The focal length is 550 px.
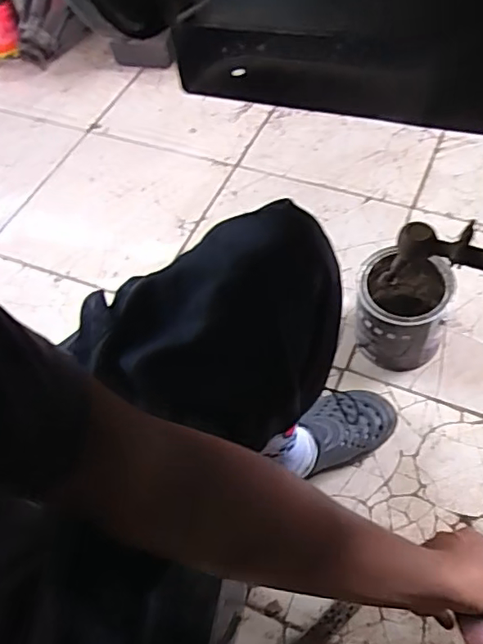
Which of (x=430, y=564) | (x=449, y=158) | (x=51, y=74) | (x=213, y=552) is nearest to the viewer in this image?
(x=213, y=552)

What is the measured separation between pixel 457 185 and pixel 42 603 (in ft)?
3.575

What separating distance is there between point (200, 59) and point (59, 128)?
87.4 cm

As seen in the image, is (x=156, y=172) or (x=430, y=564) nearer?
(x=430, y=564)

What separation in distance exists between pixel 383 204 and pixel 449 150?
0.721ft

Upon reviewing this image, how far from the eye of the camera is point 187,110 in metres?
1.335

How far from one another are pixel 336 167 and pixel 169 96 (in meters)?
0.460

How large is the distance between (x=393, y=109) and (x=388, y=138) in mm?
800

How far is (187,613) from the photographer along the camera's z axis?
55.7 cm

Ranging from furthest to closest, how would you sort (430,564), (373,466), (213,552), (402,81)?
1. (373,466)
2. (402,81)
3. (430,564)
4. (213,552)

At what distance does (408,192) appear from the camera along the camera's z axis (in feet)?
3.784

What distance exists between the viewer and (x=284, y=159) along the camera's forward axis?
4.120 feet

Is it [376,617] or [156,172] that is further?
[156,172]

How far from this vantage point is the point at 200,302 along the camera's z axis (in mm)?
422

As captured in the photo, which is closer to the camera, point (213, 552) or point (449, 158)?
point (213, 552)

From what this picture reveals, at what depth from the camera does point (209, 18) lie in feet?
1.516

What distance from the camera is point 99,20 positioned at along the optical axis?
0.401m

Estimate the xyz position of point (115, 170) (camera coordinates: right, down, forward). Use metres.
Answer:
(-0.277, -0.336, 1.274)

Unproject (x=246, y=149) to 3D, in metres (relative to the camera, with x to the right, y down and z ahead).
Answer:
(0.015, -0.385, 1.258)

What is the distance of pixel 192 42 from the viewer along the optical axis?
1.927 feet

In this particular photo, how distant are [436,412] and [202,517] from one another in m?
0.645

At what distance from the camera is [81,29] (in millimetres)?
1456

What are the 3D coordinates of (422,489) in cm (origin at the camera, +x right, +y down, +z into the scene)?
(27.7, 25.7, 81.7)
